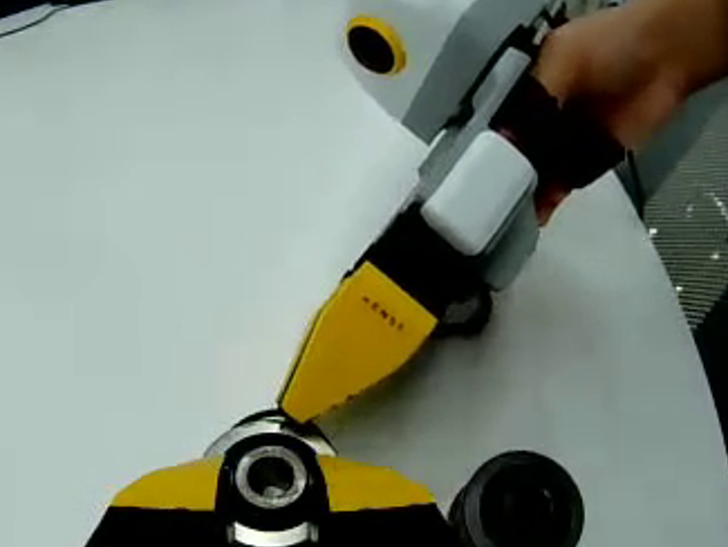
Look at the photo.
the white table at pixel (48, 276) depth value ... 7 in
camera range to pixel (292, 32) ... 23 in
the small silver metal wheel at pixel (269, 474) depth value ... 5 in
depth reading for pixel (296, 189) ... 11 in
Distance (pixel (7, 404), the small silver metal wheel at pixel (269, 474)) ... 4 in
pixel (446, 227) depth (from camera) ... 5 in
